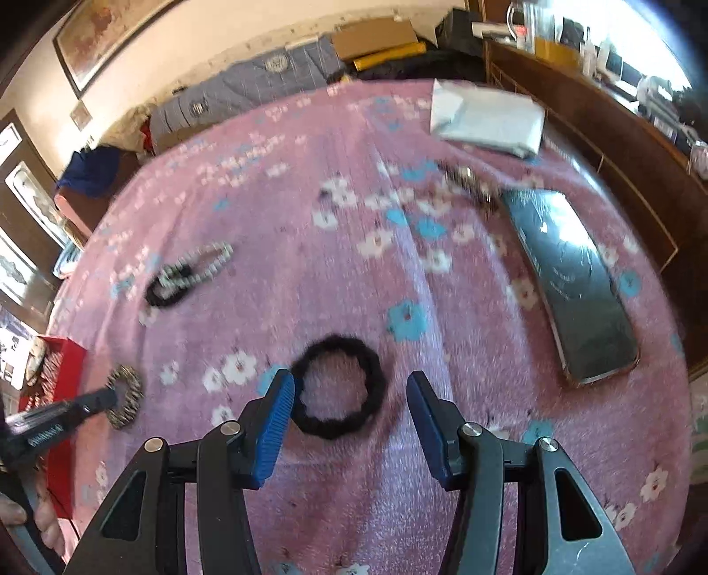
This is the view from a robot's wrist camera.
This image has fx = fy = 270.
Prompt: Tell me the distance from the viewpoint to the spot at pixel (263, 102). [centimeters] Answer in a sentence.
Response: In camera coordinates, the spot at pixel (263, 102) has a depth of 111.3 centimeters.

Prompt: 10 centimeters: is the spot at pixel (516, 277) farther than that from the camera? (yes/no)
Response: yes

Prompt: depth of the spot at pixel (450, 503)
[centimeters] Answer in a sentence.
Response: Relative to the camera, the spot at pixel (450, 503) sits at a depth of 10.1 centimeters.

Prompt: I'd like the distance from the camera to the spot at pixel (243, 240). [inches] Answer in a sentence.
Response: The spot at pixel (243, 240) appears at a camera distance of 8.9 inches.

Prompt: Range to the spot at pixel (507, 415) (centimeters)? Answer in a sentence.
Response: The spot at pixel (507, 415) has a depth from the camera of 11.7 centimeters.

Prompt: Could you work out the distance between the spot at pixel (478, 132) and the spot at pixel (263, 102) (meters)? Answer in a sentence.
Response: Between the spot at pixel (478, 132) and the spot at pixel (263, 102), the distance is 1.397 meters.

